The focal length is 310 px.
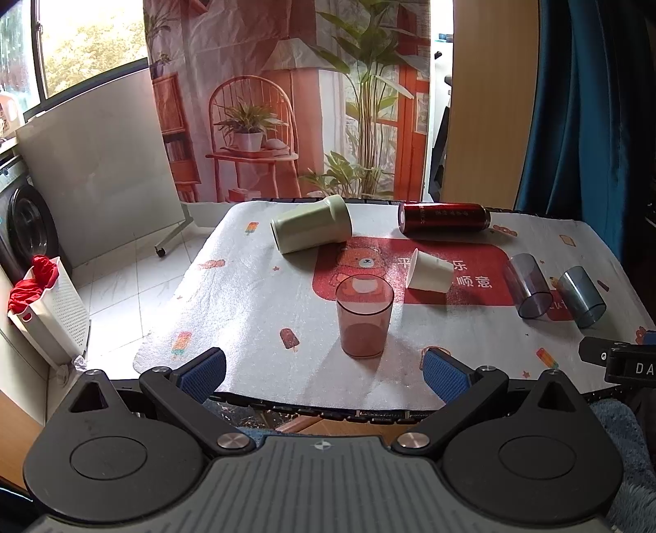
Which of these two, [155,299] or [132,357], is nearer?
[132,357]

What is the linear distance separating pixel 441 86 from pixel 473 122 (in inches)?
18.96

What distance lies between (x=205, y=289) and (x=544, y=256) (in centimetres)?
68.4

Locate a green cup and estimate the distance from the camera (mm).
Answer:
(312,230), 535 mm

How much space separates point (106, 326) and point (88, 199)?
808 mm

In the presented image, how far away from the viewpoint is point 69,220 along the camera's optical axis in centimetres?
132.0

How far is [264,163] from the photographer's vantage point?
1.211m

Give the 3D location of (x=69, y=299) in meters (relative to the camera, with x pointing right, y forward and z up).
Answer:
(-1.060, 0.945, -0.088)

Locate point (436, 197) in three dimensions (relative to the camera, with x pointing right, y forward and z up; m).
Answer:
(0.478, 1.215, 0.345)

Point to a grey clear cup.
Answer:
(527, 290)

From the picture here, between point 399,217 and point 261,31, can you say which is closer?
point 399,217

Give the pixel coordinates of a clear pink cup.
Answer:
[364, 320]

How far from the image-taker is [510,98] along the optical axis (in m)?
0.633

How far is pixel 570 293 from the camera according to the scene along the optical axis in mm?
399

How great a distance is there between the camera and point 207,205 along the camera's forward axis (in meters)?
1.482

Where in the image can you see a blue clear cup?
(581,296)

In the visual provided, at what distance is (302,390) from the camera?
1.176 feet

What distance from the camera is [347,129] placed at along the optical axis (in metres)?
1.008

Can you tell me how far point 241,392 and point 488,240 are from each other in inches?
21.85

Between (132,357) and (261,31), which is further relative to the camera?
(132,357)

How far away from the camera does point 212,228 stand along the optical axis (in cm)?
160.0

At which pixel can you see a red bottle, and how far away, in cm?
[444,218], 56.9 cm

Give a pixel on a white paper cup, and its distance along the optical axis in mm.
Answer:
(430, 271), 443 mm
